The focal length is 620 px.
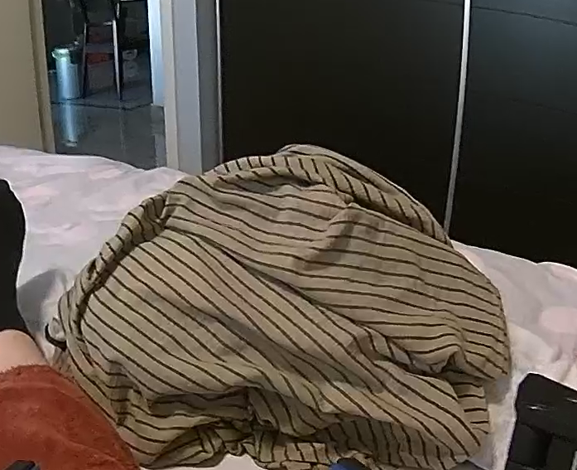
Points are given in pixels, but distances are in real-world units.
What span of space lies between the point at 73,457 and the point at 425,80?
1.583 meters

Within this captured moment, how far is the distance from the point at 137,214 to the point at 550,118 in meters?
1.375

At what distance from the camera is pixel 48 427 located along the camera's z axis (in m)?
0.361

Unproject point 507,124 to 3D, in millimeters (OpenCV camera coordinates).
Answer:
(620, -318, 1618)

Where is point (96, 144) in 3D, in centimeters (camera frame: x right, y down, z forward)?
(-107.5, -53.3, 332.2)

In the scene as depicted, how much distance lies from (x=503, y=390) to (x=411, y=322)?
11.8cm

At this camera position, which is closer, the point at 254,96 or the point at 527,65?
the point at 527,65

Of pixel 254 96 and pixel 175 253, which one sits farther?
pixel 254 96

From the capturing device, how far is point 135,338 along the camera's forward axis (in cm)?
44.8

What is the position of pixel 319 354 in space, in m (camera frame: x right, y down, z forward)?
(0.023, 0.085, 0.431)

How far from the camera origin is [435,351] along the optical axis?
43.4cm

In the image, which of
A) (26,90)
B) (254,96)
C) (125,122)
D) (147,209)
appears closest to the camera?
(147,209)

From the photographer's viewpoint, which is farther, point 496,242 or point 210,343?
point 496,242

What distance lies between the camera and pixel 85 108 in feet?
13.355

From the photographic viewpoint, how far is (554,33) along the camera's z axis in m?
1.464

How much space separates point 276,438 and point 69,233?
47.9 cm

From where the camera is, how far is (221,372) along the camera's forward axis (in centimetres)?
42.9

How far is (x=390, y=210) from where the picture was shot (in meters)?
0.518

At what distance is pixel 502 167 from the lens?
166.9 centimetres

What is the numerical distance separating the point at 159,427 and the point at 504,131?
1.461 meters

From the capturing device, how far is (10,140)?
2372mm

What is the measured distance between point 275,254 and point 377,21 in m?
1.443

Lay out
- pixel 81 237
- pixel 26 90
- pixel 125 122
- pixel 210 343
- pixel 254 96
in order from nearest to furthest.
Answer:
pixel 210 343
pixel 81 237
pixel 254 96
pixel 26 90
pixel 125 122
